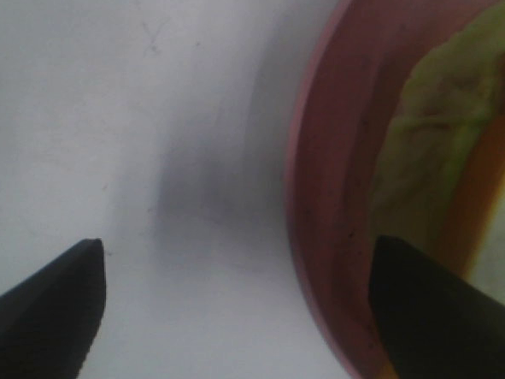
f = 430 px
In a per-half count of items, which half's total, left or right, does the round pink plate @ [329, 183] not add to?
left
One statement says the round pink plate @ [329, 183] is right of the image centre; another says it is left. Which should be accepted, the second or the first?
the first
